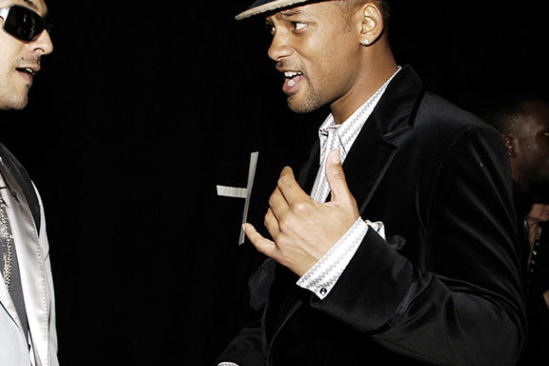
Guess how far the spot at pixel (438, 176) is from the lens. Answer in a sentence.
From where the picture was taken, the spot at pixel (438, 176) is about 131 centimetres away.
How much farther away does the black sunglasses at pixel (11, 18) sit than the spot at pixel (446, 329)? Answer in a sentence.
Subtracting the depth of the spot at pixel (446, 329) from that of the black sunglasses at pixel (11, 18) gives 28 centimetres.
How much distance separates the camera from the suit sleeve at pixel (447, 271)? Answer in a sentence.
Along the camera's viewing axis, the suit sleeve at pixel (447, 271) is 128 centimetres out.
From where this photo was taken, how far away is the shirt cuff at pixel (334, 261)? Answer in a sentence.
Looking through the camera, the shirt cuff at pixel (334, 261) is about 122 centimetres away.
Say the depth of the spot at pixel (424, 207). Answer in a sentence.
The spot at pixel (424, 207) sits 133 centimetres from the camera.
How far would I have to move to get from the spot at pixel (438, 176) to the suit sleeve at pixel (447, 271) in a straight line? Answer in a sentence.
A string stretched from the spot at pixel (438, 176) to the suit sleeve at pixel (447, 271) would measure 13 centimetres.
